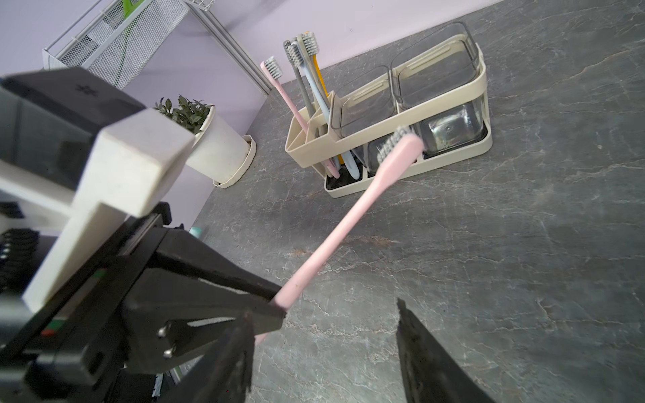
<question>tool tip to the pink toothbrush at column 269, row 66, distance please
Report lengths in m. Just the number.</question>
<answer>0.234</answer>
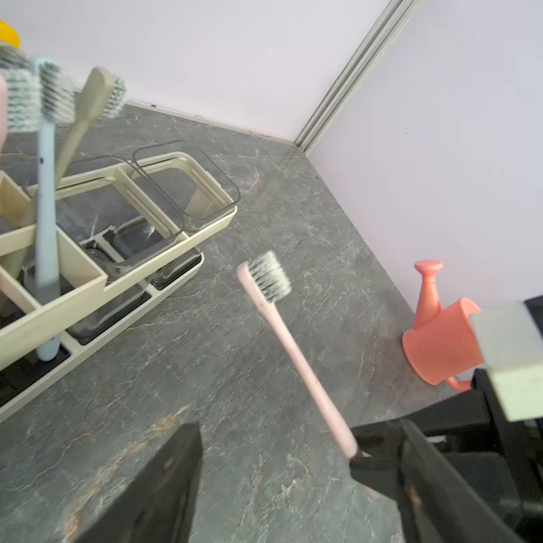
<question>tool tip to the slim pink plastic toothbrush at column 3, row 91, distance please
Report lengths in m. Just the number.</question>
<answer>0.138</answer>
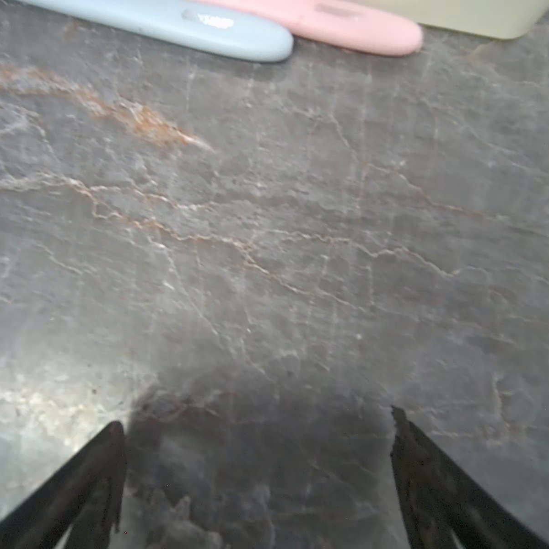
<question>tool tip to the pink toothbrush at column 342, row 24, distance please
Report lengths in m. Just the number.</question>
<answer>0.140</answer>
